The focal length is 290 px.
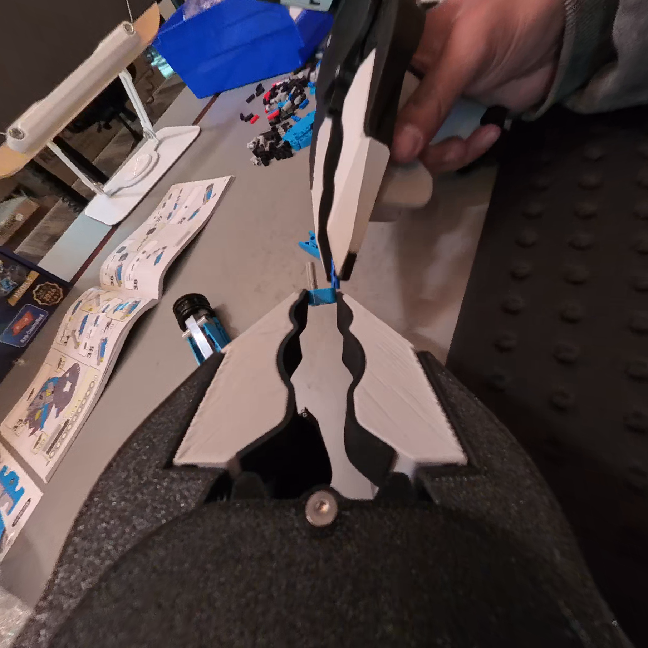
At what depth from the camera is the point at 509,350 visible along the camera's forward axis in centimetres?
14.0

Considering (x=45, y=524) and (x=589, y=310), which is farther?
(x=45, y=524)

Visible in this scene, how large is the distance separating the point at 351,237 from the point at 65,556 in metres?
0.14

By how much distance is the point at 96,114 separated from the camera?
1946 millimetres

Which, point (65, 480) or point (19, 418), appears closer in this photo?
point (65, 480)

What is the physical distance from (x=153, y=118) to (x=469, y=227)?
3.19m

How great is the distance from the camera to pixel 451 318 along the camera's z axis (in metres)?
0.18

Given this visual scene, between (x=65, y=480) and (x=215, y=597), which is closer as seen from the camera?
(x=215, y=597)

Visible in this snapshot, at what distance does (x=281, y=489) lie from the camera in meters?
0.17

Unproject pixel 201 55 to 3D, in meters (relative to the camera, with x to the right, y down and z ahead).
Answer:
(-0.204, -0.449, 0.480)

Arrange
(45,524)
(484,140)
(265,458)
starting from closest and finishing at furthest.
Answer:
1. (265,458)
2. (484,140)
3. (45,524)

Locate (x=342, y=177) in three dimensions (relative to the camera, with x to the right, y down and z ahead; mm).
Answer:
(9, -71, 139)

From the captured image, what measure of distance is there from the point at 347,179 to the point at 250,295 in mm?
153

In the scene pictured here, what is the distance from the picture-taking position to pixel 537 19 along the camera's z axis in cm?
13.6

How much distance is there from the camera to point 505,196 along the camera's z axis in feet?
0.60

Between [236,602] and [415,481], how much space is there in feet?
0.13

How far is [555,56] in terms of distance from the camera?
0.15 meters

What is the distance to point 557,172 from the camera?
17.2 cm

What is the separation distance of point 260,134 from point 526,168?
13.29 inches

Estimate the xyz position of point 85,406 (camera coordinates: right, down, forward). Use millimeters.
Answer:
(-225, 78, 275)

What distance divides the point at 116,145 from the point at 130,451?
399.8 centimetres

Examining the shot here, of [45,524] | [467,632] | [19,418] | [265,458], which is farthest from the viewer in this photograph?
[19,418]

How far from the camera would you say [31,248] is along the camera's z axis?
105.64 inches
